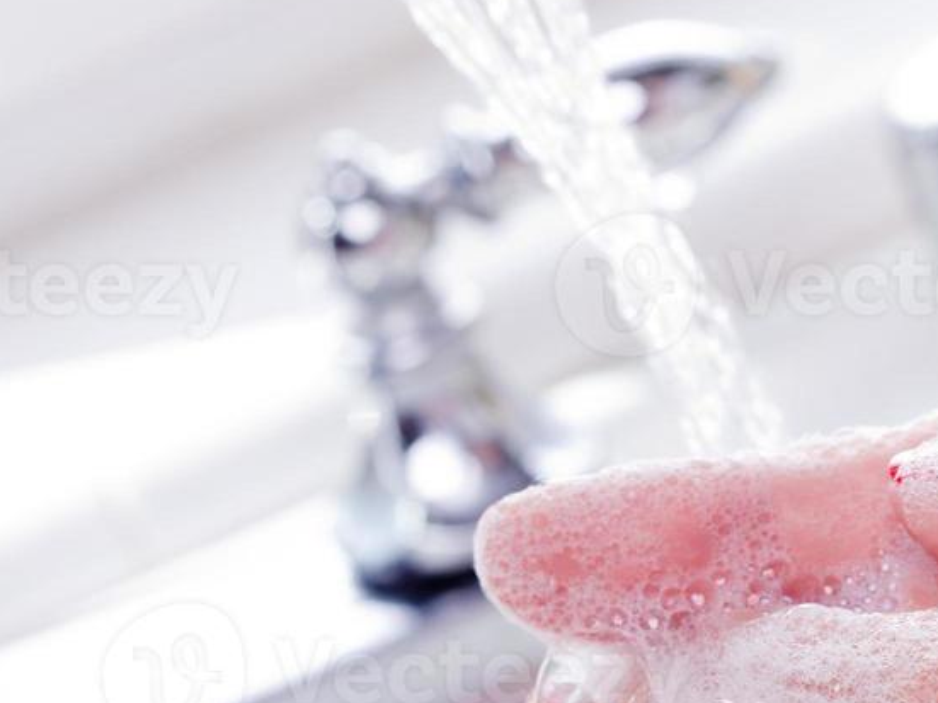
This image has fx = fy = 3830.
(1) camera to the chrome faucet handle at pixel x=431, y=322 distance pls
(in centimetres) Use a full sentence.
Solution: The chrome faucet handle at pixel x=431, y=322 appears at a camera distance of 62.1 centimetres.
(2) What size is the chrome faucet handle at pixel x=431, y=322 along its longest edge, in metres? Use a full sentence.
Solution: The estimated length of the chrome faucet handle at pixel x=431, y=322 is 0.095 metres.
